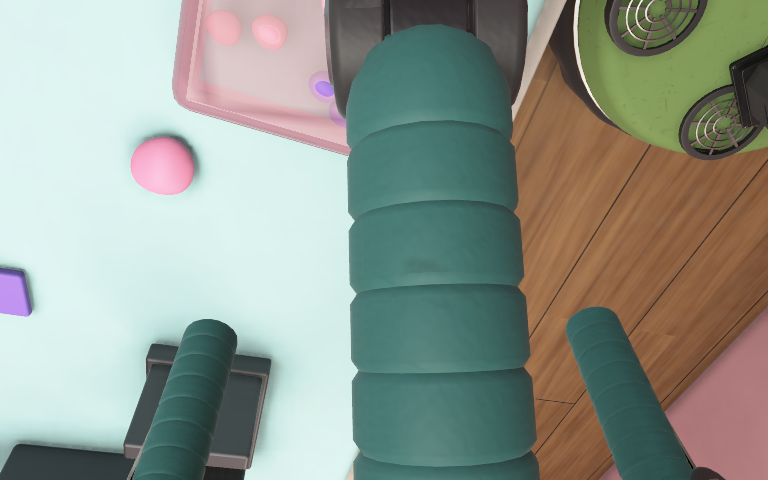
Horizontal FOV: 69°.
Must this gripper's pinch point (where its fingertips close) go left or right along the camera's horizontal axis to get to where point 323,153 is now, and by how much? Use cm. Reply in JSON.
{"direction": "left", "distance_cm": 4.2}

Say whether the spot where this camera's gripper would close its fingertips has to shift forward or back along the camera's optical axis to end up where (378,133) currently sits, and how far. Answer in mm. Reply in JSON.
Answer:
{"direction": "back", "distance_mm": 89}

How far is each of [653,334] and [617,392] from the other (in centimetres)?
167.5

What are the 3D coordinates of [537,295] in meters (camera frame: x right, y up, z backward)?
(0.411, -0.149, -1.499)

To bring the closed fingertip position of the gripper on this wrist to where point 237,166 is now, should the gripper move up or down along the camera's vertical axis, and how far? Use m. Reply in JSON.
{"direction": "up", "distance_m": 0.048}

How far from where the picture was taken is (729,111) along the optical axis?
896 mm

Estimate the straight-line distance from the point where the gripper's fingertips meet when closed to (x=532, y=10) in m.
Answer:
0.227

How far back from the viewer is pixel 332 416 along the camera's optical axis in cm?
54.0

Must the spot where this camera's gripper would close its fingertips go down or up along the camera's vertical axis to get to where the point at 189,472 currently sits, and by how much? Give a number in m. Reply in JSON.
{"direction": "down", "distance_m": 0.047}

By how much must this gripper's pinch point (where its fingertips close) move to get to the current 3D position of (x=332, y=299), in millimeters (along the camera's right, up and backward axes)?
(-44, -46, -308)

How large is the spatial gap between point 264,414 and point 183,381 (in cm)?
43.3

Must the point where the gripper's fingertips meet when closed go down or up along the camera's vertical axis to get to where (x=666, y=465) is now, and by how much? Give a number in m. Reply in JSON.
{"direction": "down", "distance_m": 0.044}

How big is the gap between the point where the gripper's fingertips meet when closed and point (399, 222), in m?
0.091

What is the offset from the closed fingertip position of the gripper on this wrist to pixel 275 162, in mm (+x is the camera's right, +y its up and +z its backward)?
(-73, 50, -228)

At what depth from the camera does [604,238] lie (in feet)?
4.524

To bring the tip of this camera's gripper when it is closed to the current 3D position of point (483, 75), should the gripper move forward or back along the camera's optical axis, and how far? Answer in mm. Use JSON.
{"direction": "back", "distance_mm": 89}

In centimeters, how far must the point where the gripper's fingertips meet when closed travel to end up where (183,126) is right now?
25.4

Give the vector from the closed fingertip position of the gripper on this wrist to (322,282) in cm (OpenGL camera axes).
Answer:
(-5.1, -3.2, -29.6)

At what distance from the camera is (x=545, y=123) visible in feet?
3.849
